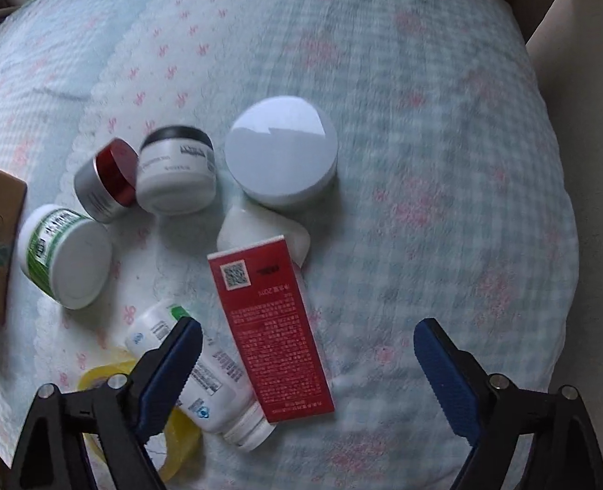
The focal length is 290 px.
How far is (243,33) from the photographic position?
8.49 inches

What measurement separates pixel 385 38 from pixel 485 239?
205mm

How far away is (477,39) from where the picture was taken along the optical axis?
21.7 centimetres

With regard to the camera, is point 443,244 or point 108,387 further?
point 443,244

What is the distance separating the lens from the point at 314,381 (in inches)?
5.48

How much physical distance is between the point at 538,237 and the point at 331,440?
0.787ft

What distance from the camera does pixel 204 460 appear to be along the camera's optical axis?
0.166 meters

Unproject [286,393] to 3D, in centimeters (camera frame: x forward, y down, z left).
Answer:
(14.0, 8.1, 0.8)

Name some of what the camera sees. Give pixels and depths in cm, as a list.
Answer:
- red carton [271,331]: 13.7 cm
- white bottle [208,382]: 14.4 cm

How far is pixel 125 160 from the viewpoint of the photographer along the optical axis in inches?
6.45

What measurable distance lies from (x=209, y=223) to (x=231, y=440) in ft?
0.488

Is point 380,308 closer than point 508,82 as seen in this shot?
Yes

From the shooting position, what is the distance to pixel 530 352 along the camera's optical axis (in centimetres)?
17.1

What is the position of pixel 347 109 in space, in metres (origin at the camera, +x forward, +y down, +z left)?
(0.203, -0.106, -0.036)

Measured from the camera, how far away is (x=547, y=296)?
0.179m

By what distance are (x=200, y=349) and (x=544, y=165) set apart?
1.078 ft

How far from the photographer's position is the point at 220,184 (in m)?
0.199

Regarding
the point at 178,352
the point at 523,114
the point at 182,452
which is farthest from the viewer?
the point at 523,114
